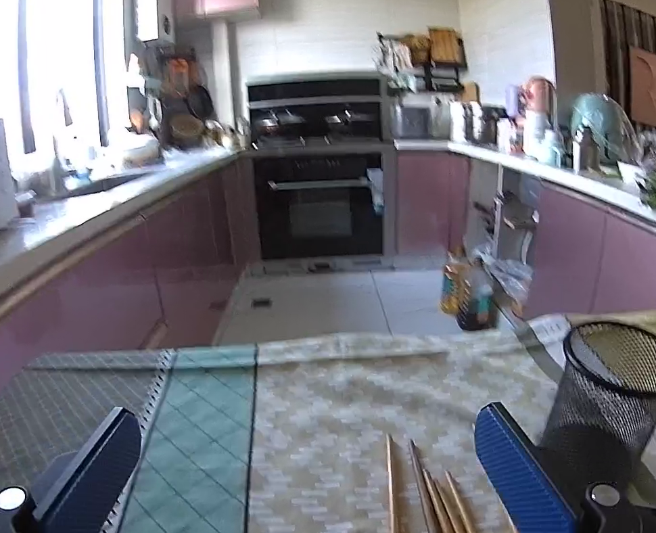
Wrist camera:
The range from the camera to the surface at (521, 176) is 1.578m.
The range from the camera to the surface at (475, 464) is 0.256m.
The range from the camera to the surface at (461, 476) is 0.247m.
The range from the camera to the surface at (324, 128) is 2.461m.
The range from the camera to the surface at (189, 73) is 2.478m.
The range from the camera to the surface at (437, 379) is 0.353m.
